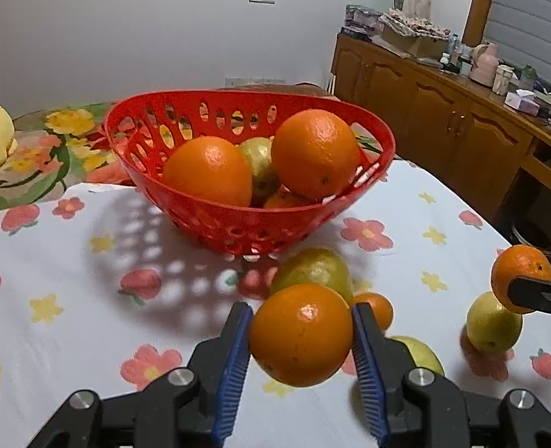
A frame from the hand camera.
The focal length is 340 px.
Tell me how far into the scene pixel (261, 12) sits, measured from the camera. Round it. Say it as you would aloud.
One hundred eighty-two centimetres
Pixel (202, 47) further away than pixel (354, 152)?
Yep
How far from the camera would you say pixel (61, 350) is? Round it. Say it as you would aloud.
Nineteen centimetres
